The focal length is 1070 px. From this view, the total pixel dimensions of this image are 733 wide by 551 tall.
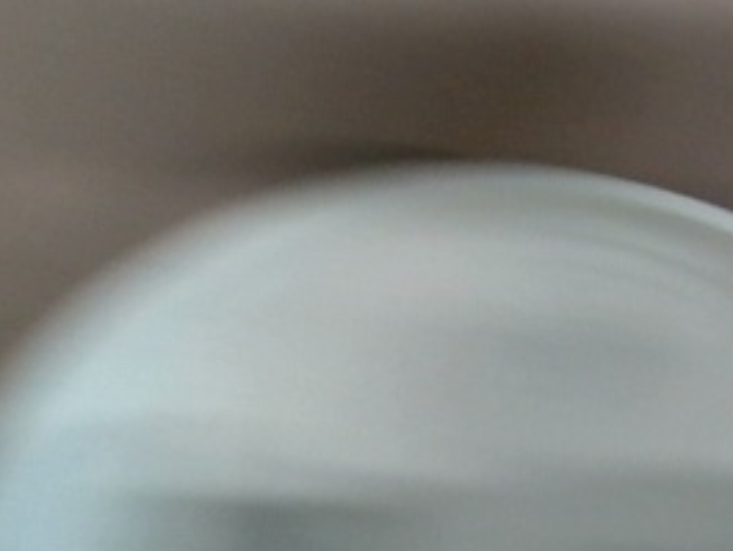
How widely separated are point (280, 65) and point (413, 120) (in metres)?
0.024

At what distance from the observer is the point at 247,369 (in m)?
0.198

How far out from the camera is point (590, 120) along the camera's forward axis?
181mm

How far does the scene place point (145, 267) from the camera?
0.662ft

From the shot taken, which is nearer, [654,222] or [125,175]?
[654,222]

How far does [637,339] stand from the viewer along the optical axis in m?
0.186

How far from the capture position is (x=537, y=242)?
18.0 cm

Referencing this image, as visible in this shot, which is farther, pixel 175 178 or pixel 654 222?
pixel 175 178

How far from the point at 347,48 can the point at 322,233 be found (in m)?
0.033

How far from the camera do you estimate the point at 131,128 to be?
19.5 centimetres

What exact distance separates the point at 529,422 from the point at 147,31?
0.311ft

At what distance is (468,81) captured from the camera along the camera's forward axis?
0.600 feet

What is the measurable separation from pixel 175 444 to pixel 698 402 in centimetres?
9.6

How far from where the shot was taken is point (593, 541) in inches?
7.90

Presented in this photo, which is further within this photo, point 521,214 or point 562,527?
point 562,527

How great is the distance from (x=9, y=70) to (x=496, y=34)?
8.3 centimetres

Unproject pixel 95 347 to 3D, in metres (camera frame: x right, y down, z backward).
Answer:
(-0.042, 0.012, -0.180)

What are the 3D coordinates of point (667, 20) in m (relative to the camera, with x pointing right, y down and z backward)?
(0.050, -0.043, -0.174)

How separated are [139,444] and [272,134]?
0.061 metres

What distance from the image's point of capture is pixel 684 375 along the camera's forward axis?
187mm

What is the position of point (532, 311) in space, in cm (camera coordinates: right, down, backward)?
(3.0, 0.6, -18.8)
